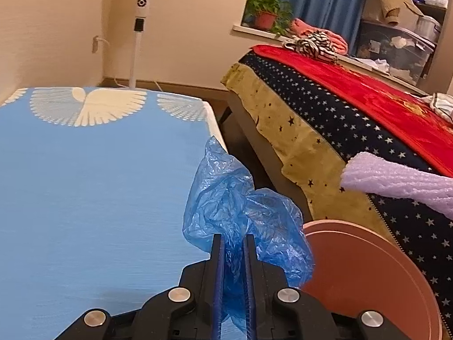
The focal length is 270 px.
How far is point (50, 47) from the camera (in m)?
0.62
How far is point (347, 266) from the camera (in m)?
0.38
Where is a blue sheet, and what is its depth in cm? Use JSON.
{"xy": [51, 216], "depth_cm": 24.4}
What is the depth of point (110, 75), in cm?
144.1
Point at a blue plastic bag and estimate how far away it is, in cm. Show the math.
Location: (225, 203)
Endpoints: (198, 248), (293, 203)
Size in pixels = sqrt((293 - 198)^2 + (248 - 203)^2) = 105 px
Actual size ≈ 5.4 cm
Distance = focal length * actual size / size in pixels = 270 * 5.4 / 105 = 13.9 cm
